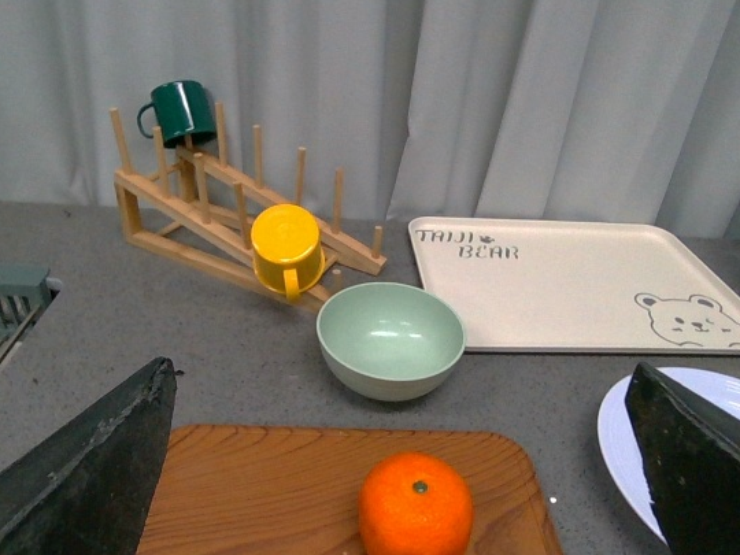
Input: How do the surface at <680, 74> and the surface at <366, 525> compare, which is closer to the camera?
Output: the surface at <366, 525>
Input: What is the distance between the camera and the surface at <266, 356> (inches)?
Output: roughly 20.9 inches
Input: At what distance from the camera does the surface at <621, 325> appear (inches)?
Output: roughly 24.6 inches
